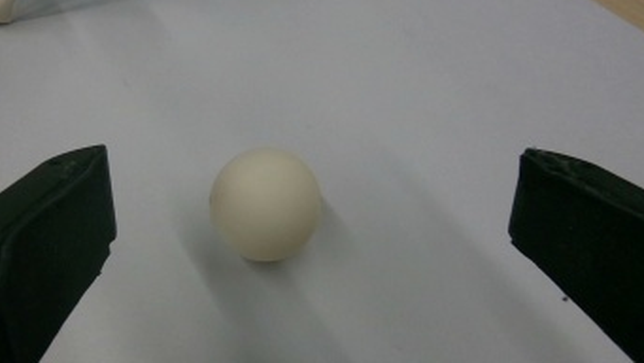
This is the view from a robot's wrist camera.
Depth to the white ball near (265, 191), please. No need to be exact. About 13 centimetres.
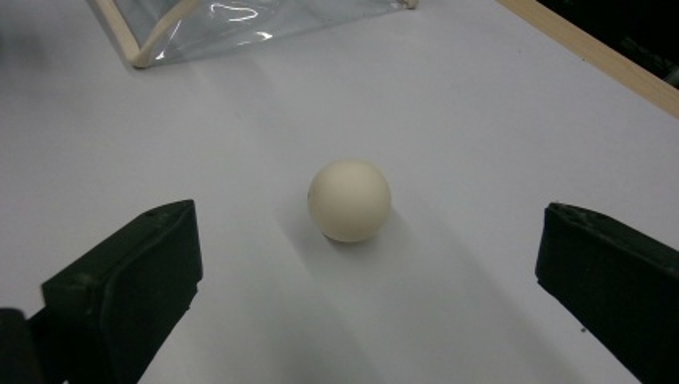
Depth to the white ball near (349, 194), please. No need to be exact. About 15 centimetres.
